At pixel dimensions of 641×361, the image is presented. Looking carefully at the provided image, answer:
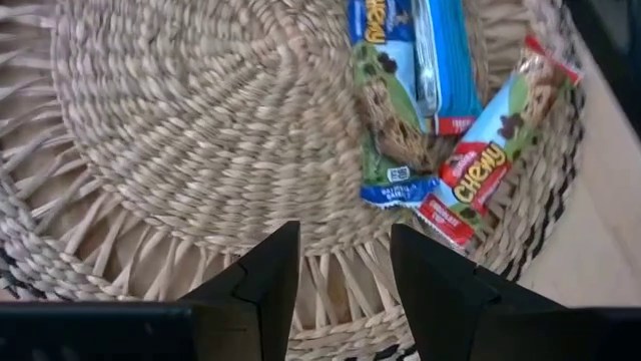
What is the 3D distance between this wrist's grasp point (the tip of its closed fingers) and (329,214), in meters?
0.066

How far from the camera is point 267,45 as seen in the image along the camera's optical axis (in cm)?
18.9

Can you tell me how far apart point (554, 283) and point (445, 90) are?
0.128 m

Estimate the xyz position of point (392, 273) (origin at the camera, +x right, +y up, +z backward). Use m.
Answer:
(0.037, -0.048, -0.173)

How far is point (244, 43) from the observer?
188mm

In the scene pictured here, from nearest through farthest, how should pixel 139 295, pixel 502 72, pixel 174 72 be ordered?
1. pixel 139 295
2. pixel 174 72
3. pixel 502 72

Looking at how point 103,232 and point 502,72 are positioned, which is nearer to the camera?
point 103,232

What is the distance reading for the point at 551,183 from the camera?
7.65 inches

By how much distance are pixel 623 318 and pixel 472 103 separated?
0.164 metres

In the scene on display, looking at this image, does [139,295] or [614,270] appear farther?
[614,270]

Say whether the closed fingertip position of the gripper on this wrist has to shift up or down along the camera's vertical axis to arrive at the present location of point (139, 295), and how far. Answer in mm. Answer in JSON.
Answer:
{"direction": "down", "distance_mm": 36}

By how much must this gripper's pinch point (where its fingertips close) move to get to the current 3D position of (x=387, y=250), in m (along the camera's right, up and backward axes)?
(0.025, -0.017, -0.066)

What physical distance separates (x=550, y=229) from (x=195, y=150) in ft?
0.680

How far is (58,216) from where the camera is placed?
0.160 meters

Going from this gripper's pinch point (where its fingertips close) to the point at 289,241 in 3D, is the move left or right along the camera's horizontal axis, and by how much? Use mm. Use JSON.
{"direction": "left", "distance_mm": 19}

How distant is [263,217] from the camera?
17.1cm

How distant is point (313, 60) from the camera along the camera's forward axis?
191 mm

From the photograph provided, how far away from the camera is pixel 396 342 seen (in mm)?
167

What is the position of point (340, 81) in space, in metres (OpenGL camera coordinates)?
(0.010, 0.059, -0.190)

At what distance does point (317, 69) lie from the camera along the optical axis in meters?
0.190

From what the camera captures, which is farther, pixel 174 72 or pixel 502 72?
pixel 502 72

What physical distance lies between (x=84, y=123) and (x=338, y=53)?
0.475ft

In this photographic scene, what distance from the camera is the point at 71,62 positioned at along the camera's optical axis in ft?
0.576

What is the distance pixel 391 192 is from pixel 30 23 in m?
0.217

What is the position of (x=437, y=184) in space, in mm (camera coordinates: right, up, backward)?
(58, 0, -164)

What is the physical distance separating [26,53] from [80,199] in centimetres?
8.7

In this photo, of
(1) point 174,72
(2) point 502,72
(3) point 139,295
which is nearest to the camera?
(3) point 139,295
